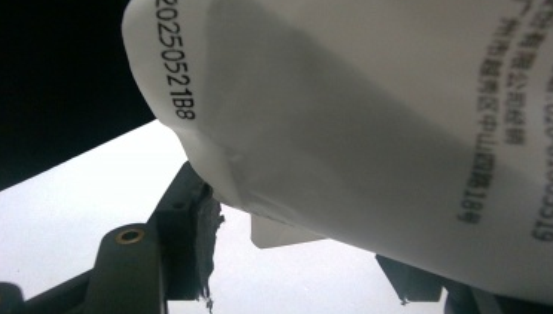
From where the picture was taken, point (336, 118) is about 5.4 cm away.
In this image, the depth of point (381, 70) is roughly 5.0 cm.
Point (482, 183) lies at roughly 5.0 cm from the camera.
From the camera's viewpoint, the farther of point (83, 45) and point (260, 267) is point (83, 45).
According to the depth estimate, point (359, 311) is 19.8 cm from the camera.
